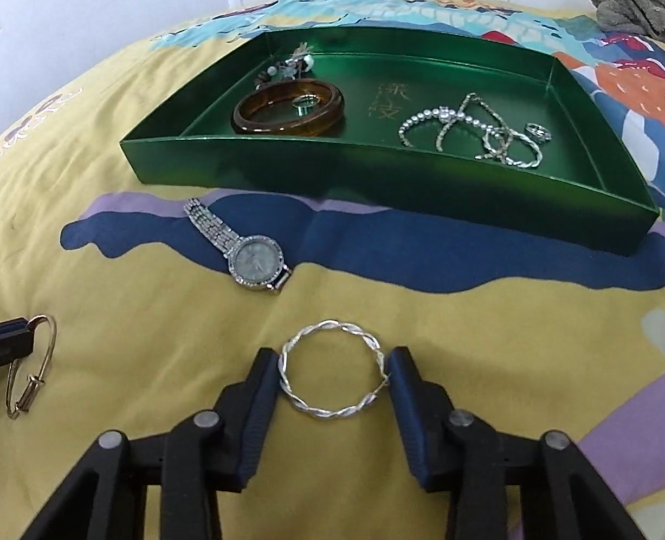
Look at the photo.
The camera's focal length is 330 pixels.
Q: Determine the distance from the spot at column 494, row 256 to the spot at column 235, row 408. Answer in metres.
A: 0.114m
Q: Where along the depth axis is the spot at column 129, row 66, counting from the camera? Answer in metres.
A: 0.441m
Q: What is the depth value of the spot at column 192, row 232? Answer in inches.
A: 6.0in
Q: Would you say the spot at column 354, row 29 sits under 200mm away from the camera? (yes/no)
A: no
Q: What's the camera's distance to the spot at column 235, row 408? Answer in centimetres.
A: 8.2cm
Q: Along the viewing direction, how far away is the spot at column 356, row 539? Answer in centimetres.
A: 7.3cm
